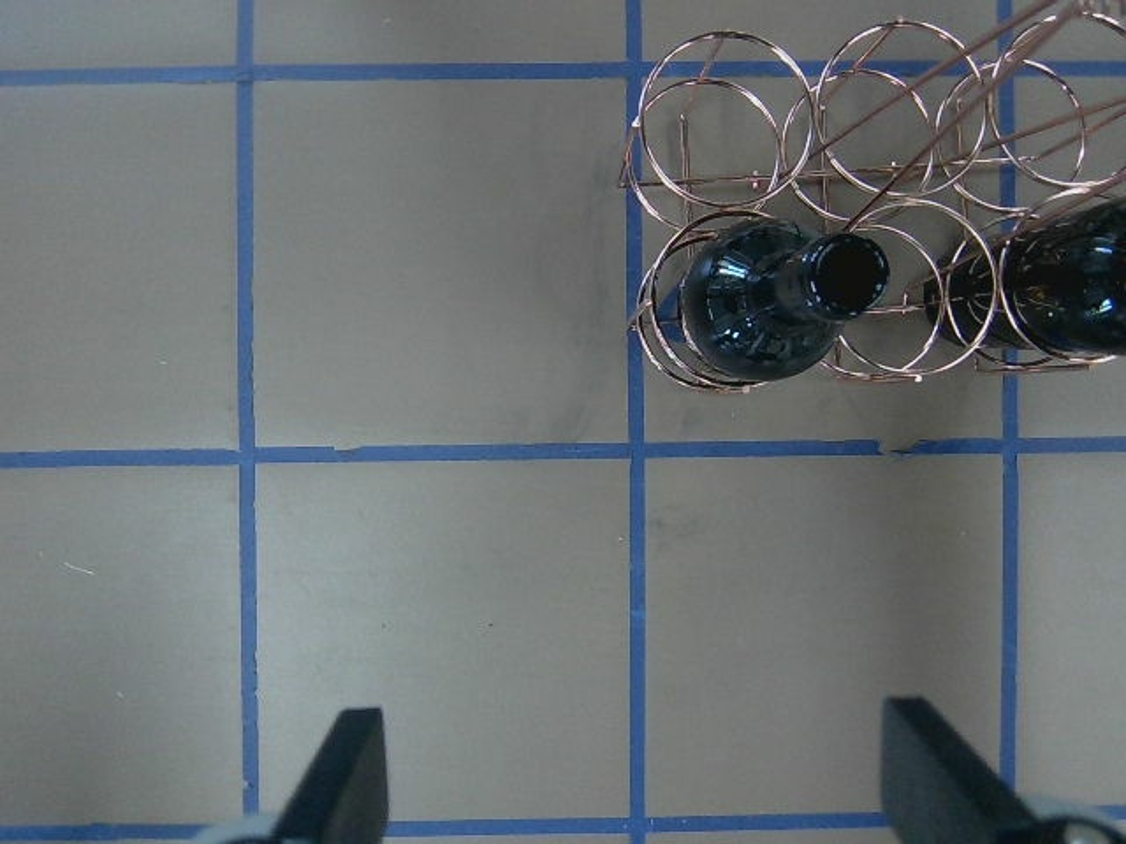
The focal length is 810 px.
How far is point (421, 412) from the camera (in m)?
0.512
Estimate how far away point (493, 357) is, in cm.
51.2
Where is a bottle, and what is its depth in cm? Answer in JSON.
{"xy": [771, 291], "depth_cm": 31.1}
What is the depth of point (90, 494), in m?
0.509
